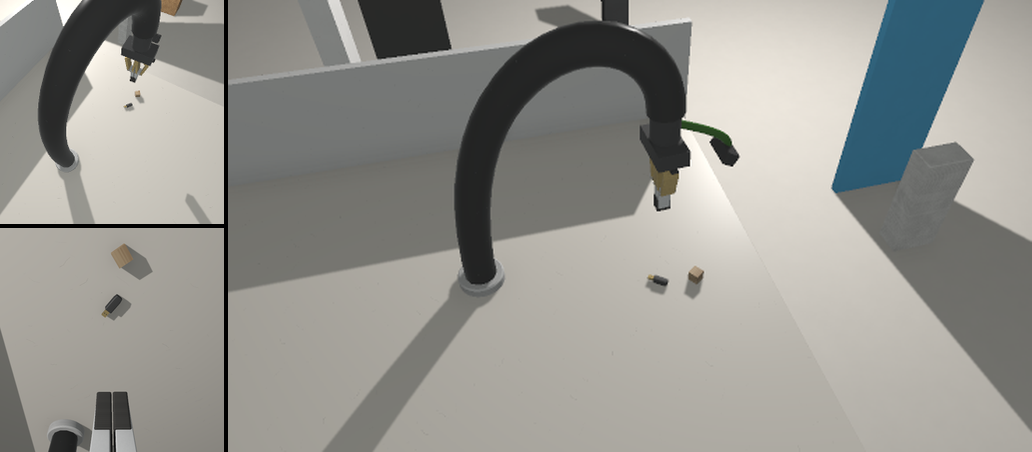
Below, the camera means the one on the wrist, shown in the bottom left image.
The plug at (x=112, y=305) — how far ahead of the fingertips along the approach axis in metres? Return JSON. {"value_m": 0.191}
